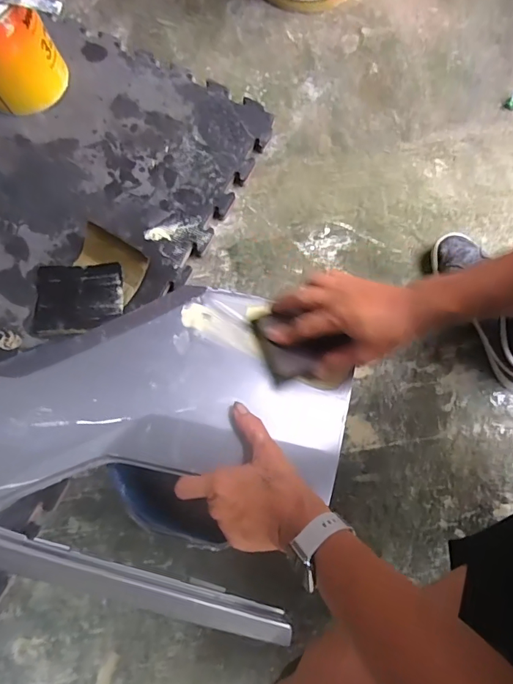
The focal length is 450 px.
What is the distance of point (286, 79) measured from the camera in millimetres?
918

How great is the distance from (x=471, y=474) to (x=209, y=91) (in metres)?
0.835

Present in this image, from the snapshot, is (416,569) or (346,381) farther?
(416,569)

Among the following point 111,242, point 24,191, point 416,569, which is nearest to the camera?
point 416,569

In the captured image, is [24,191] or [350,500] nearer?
[350,500]

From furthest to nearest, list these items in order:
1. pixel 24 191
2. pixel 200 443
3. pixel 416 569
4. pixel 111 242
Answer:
pixel 24 191
pixel 111 242
pixel 416 569
pixel 200 443

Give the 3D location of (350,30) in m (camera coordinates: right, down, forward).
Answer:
(0.196, -0.635, 0.933)

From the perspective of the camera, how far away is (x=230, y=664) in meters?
0.625

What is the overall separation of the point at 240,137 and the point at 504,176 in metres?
0.509

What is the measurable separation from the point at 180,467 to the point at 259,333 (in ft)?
0.549

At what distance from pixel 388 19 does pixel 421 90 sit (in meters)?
0.193

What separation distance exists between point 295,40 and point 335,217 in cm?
40.3

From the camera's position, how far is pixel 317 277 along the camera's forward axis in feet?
1.623

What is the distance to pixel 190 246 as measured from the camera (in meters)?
0.805

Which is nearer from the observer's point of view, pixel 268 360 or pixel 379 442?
pixel 268 360

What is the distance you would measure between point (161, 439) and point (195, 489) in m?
0.064

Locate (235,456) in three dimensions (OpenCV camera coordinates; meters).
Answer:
(-0.020, 0.121, 0.467)

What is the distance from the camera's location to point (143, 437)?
47.7cm

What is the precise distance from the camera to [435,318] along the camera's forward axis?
41.7 centimetres

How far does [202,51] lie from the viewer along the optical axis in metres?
0.935

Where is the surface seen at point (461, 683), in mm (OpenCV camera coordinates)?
(124, 206, 253)

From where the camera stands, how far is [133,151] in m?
0.857

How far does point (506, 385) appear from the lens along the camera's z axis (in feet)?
2.388
